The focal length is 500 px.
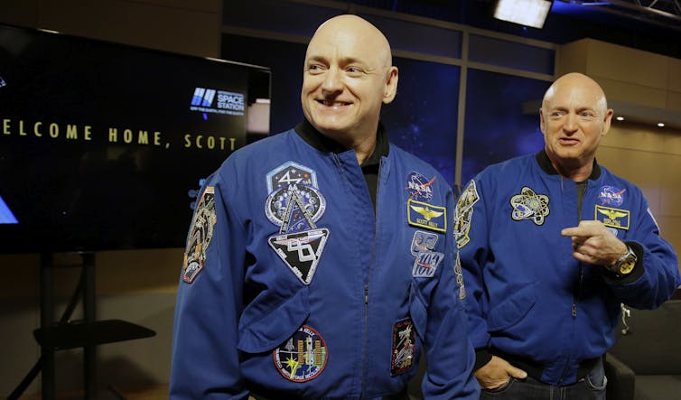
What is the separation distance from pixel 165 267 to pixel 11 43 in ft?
4.87

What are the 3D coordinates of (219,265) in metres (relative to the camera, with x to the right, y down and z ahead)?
(-0.26, 0.14, 1.08)

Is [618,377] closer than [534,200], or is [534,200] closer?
[534,200]

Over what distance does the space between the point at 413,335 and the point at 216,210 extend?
554 mm

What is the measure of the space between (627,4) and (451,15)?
1.78 meters

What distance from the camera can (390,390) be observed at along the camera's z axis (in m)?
1.16

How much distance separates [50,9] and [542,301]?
2.97 metres

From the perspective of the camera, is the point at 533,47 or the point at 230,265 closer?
the point at 230,265

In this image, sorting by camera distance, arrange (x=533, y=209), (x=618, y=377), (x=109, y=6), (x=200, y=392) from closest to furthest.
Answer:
(x=200, y=392)
(x=533, y=209)
(x=618, y=377)
(x=109, y=6)

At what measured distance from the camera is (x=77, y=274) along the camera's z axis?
295 cm

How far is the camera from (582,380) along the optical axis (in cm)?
164

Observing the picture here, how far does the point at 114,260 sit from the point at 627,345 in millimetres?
3076

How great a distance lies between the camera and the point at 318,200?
3.79 ft

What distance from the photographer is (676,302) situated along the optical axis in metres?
3.06

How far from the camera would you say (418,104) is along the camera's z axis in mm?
5102

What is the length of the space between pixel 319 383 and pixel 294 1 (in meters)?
4.02

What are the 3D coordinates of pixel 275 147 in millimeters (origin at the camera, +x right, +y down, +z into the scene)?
(-156, -125, 1204)

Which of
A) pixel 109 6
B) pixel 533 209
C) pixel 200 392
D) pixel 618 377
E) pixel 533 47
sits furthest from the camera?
pixel 533 47

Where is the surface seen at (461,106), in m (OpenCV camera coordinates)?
(1.26, -0.97, 5.26)

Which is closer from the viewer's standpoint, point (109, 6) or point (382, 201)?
point (382, 201)

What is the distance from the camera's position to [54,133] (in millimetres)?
2465

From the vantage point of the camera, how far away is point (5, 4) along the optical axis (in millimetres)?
2785

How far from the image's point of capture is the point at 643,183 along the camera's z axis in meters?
5.92
